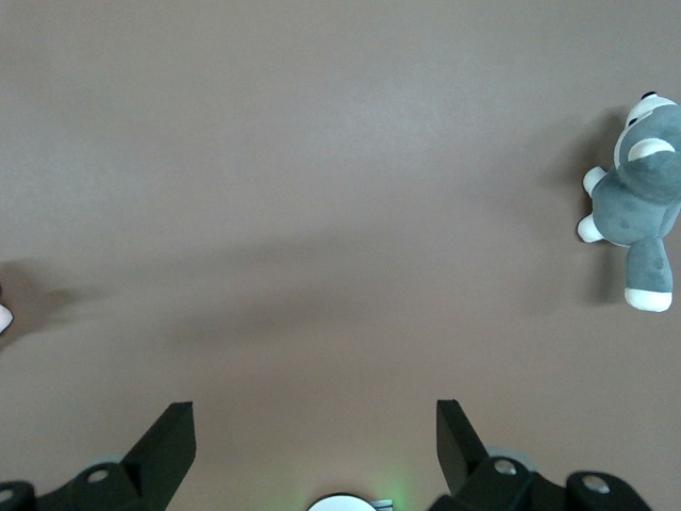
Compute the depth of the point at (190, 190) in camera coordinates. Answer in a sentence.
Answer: The point at (190, 190) has a depth from the camera of 62.2cm.
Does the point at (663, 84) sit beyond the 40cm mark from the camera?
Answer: yes
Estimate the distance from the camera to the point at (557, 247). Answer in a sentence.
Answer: The camera is separated from the point at (557, 247) by 63.6cm.
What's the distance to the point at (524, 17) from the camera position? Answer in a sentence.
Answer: The scene depth at the point at (524, 17) is 57.2cm.
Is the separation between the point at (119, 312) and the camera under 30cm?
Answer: no
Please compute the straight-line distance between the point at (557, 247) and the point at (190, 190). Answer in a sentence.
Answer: Measured point to point, the point at (557, 247) and the point at (190, 190) are 56.9cm apart.
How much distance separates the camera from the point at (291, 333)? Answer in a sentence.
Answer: The distance between the lens and the point at (291, 333) is 66.7cm.
